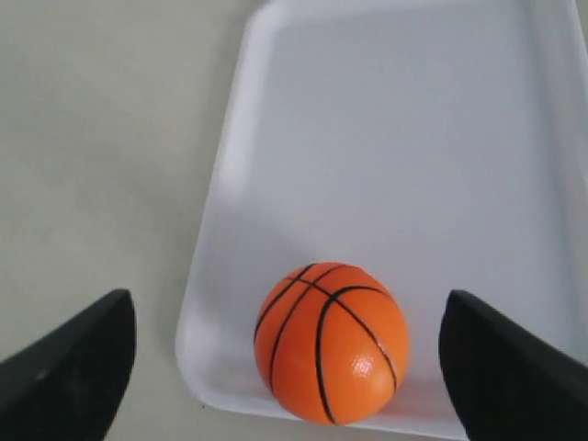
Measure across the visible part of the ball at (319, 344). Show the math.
Real span ≈ 5.4 cm
Opposite edges: (254, 344), (408, 344)
Span in pixels = 408 − 254 = 154 px
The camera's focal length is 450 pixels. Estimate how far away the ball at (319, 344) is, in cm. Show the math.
Depth = focal length × real span / span in pixels = 450 × 5.4 / 154 = 15.8 cm
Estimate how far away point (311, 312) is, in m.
0.152
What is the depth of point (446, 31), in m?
0.282
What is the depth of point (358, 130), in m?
0.263
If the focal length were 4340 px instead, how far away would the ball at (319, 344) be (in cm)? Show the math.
Depth = focal length × real span / span in pixels = 4340 × 5.4 / 154 = 152.2 cm
